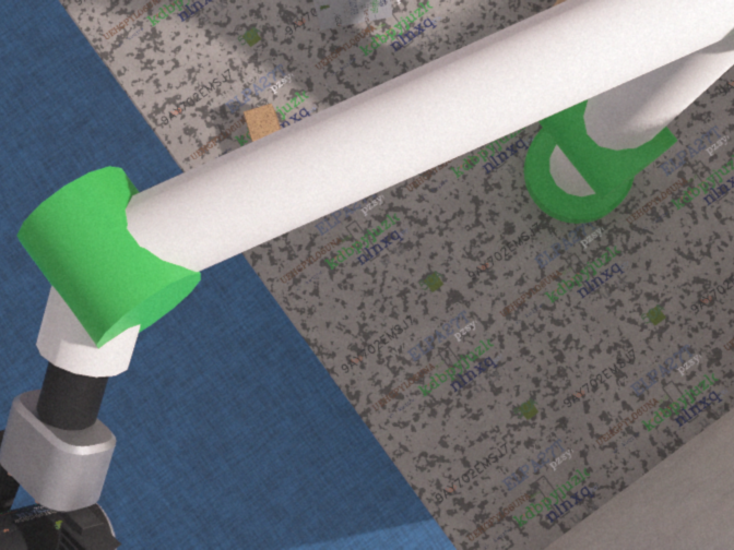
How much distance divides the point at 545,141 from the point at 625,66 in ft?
1.386

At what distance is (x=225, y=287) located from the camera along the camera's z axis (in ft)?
6.904

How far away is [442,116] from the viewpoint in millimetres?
701

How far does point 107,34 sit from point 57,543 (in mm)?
593

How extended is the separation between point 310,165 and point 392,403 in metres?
0.479

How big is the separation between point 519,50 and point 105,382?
34.3cm

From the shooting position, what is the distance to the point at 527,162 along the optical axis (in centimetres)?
112.7

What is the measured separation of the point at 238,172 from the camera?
0.712m

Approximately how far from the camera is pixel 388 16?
3.862 ft

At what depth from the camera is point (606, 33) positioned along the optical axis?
692 millimetres

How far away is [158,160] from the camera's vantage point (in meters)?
2.133

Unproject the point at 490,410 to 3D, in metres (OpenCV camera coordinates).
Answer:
(0.121, 0.133, 1.135)

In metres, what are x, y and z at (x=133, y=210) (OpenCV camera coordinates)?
(-0.144, -0.040, 0.721)

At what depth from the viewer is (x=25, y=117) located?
7.062 ft

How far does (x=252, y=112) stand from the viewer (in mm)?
1136

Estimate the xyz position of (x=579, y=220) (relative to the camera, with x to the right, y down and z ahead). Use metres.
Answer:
(0.206, -0.053, 1.129)
